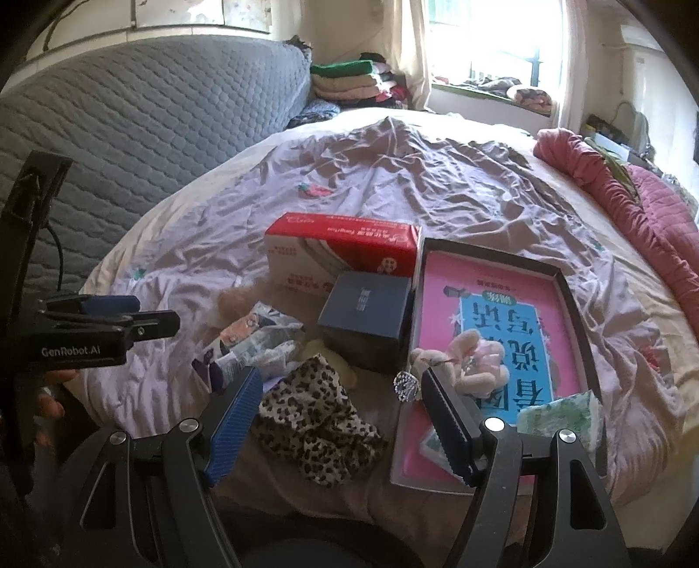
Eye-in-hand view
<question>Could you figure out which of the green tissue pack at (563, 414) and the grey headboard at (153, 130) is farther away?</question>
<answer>the grey headboard</answer>
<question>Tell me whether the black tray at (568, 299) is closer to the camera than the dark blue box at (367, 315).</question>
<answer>no</answer>
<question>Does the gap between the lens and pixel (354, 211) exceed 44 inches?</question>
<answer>no</answer>
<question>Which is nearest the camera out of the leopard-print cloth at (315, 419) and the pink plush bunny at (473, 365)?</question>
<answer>the leopard-print cloth</answer>
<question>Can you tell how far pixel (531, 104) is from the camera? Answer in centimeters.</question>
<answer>173.0 centimeters</answer>
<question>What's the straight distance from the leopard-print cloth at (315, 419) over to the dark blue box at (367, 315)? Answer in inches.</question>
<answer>3.9 inches</answer>
